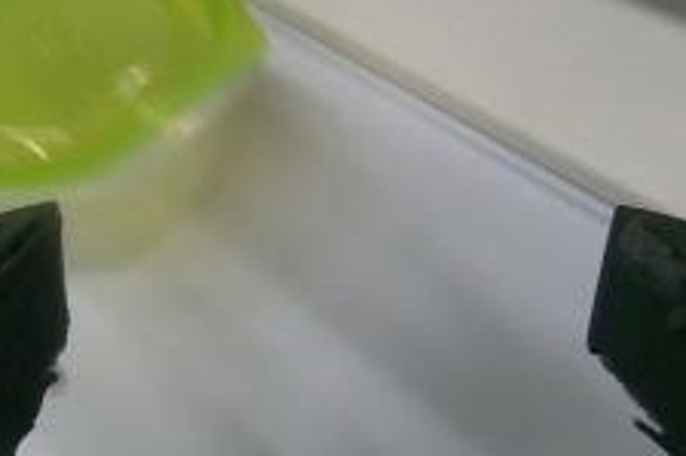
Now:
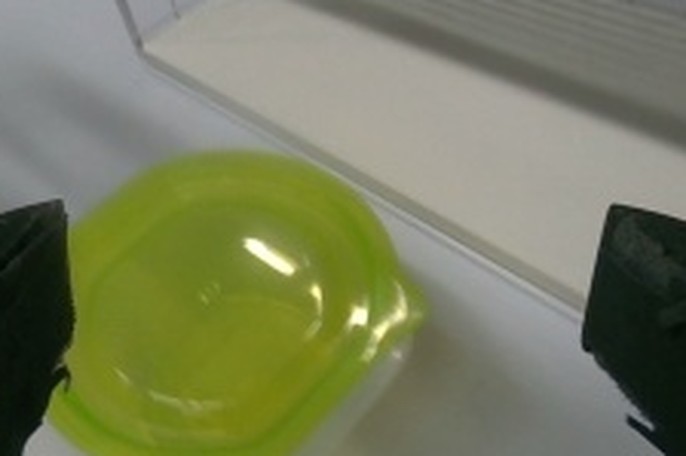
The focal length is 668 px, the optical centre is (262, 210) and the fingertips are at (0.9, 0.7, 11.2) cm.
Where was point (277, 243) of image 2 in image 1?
[126, 7]
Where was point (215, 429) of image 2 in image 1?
[33, 154]
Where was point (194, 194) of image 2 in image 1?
out of view
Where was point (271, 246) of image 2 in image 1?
[118, 11]
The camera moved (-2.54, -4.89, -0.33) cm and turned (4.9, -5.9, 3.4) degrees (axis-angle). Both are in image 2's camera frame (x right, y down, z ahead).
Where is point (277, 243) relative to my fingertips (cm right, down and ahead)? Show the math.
Same point in image 1: (126, 7)
Lens distortion: small
Without the rotation = (126, 7) rotated by (-4.9, 5.9, -3.4) degrees = (189, 77)
Disparity in y = 77 - 243 = -166 px
Pixels from centre = 77 - 210 = -133 px
Depth = (focal length × move down - pixels from centre × move ahead) / disparity = (668 × (-4.89) - (-133) × (-0.33)) / (-166) = (-3266.52 - 43.89) / (-166) = -3310.41 / (-166) = 19.9 cm
Right of the camera = (x - centre x) × depth / focal length = (277 - 262) × 19.9 / 668 = 0.4 cm
Down from the camera = (y - centre y) × depth / focal length = (243 - 210) × 19.9 / 668 = 1.0 cm
Offset = (right, down, depth) - fingertips = (0.4, 1.0, 19.9) - (0.9, 0.7, 11.2) = (-0.5, 0.3, 8.7) cm
Between the fingers? no
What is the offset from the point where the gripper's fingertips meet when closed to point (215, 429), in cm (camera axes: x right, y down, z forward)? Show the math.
Same point in image 1: (33, 154)
Lens distortion: small
Without the rotation = (33, 154) rotated by (-4.9, 5.9, -3.4) degrees = (107, 223)
Disparity in y = 223 - 429 = -206 px
Pixels from centre = 223 - 210 = 13 px
Depth = (focal length × move down - pixels from centre × move ahead) / disparity = (668 × (-4.89) - 13 × (-0.33)) / (-206) = (-3266.52 - (-4.29)) / (-206) = -3262.23 / (-206) = 15.8 cm
Right of the camera = (x - centre x) × depth / focal length = (215 - 262) × 15.8 / 668 = -1.1 cm
Down from the camera = (y - centre y) × depth / focal length = (429 - 210) × 15.8 / 668 = 5.2 cm
Offset = (right, down, depth) - fingertips = (-1.1, 5.2, 15.8) - (0.9, 0.7, 11.2) = (-2.0, 4.5, 4.6) cm
Between the fingers? no
